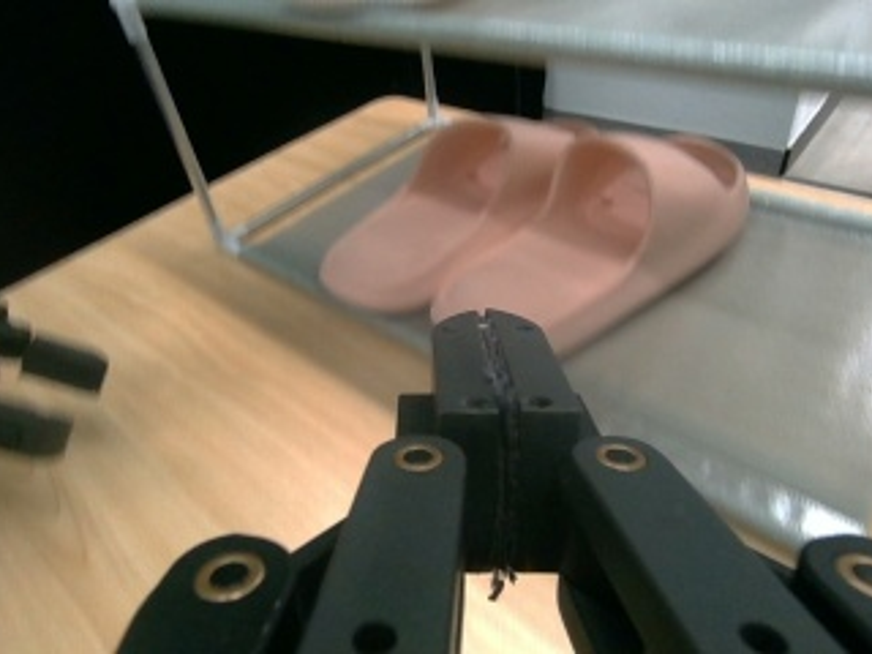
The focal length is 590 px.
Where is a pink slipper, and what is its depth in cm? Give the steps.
Position in the image: (475, 192)
Edge pixels: (364, 307), (535, 123)
Apparent span = sqrt((535 - 364)^2 + (307 - 123)^2) = 251 px
Real span: about 17.1 cm
Depth = focal length * real span / apparent span = 590 * 17.1 / 251 = 40.2 cm
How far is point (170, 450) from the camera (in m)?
0.331
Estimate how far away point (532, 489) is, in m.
0.079
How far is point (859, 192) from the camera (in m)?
1.495
